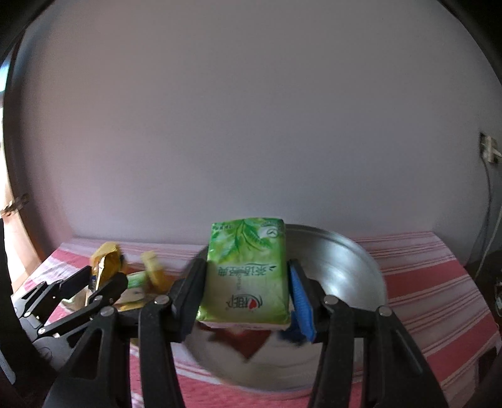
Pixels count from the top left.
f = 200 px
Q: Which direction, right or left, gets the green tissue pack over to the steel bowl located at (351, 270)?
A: right
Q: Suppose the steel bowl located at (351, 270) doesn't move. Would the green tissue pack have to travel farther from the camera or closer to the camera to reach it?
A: farther
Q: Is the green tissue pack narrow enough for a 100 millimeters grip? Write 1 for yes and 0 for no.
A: 1
